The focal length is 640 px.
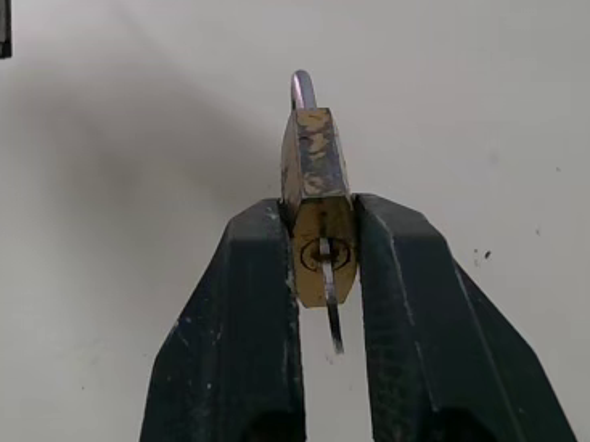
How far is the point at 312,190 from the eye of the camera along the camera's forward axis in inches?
3.77

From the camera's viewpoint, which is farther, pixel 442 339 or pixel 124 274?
pixel 124 274

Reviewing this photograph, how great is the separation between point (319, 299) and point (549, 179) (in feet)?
0.52

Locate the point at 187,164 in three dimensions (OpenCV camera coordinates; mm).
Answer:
(-48, -25, 281)

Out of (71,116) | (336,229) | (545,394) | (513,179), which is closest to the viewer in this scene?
(545,394)

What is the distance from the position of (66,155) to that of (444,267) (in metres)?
0.27

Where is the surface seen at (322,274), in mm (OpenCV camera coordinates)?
(4, 8, 101)

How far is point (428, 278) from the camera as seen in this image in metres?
0.07

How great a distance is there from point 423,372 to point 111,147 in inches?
10.27

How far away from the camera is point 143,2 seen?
1.243 ft

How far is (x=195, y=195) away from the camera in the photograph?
268 mm

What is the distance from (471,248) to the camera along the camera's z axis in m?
0.22

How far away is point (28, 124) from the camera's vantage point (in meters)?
0.33

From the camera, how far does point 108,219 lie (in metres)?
0.27

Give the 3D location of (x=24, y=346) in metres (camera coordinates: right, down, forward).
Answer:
(-0.103, 0.048, 0.241)

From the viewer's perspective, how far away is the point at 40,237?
274mm

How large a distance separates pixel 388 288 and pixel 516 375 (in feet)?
0.06

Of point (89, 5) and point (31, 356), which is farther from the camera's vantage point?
point (89, 5)

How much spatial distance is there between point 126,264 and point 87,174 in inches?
2.45

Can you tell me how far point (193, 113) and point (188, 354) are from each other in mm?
247

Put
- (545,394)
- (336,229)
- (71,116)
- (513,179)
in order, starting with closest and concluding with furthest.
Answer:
(545,394)
(336,229)
(513,179)
(71,116)

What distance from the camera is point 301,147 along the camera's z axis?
103 millimetres

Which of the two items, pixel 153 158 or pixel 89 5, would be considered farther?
pixel 89 5
